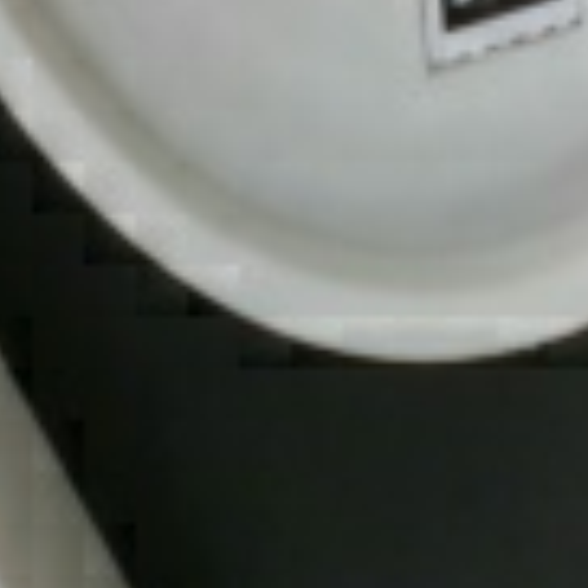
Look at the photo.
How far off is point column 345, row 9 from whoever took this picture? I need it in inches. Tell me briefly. Measured from the camera, point column 345, row 9 is 6.6in away.
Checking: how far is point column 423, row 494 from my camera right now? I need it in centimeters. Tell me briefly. Looking through the camera, point column 423, row 494 is about 18.5cm away.
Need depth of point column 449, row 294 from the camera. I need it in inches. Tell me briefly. Looking through the camera, point column 449, row 294 is about 6.5in away.
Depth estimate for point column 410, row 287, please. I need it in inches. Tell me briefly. Seen from the camera, point column 410, row 287 lies at a depth of 6.5in.
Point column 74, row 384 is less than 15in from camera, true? Yes.
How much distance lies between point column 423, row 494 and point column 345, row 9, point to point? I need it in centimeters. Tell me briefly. The distance from point column 423, row 494 to point column 345, row 9 is 5.2cm.
